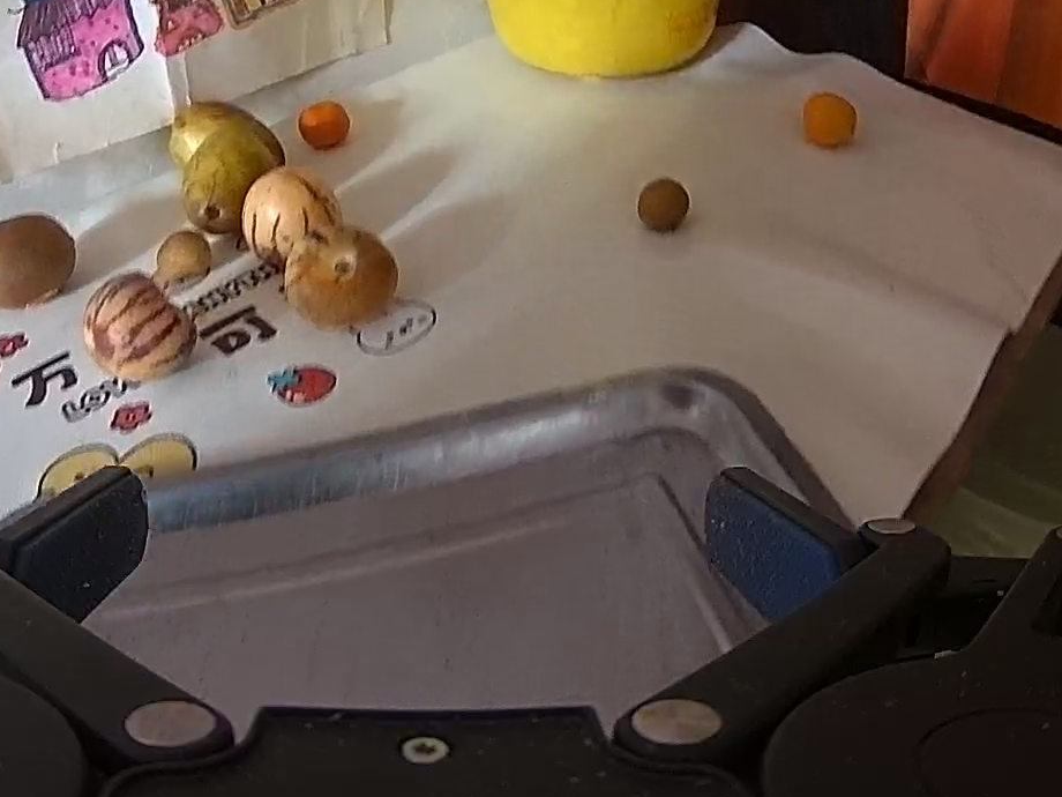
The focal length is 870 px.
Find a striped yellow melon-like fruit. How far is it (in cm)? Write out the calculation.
Location: (136, 334)
Edge pixels: (95, 292), (174, 370)
Apparent size = sqrt((174 - 95)^2 + (370 - 292)^2) = 111 px
Real size: about 5.0 cm
Depth = focal length * real size / apparent size = 870 * 5.0 / 111 = 39.2 cm
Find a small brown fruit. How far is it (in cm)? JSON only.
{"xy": [21, 260], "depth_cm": 42.7}
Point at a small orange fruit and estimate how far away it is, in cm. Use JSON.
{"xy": [829, 119], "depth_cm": 47.7}
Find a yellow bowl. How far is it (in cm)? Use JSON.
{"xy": [573, 21], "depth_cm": 55.4}
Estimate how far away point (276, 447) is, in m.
0.339
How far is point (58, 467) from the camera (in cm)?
33.9
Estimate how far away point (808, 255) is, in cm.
39.7
